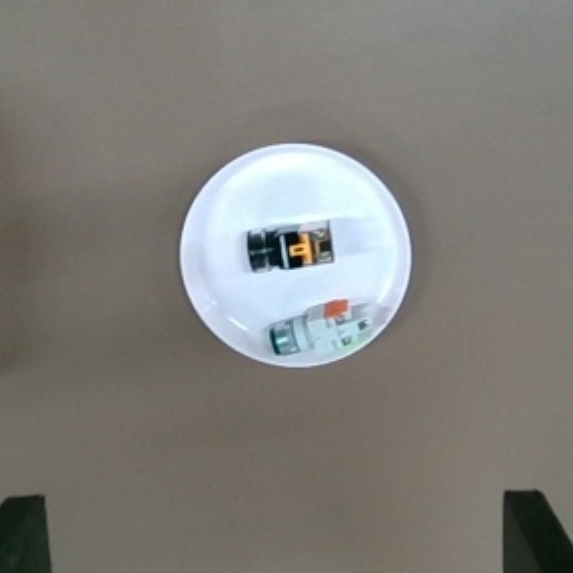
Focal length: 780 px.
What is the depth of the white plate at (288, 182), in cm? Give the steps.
Real span ~ 18.1 cm
Edges: (217, 334), (375, 176)
Span in the image = sqrt((375 - 217)**2 + (334 - 176)**2) = 223 px
Distance from the camera = focal length * real span / span in the image = 780 * 18.1 / 223 = 63.3 cm
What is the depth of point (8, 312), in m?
0.656
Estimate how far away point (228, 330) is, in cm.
63.3
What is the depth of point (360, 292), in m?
0.632
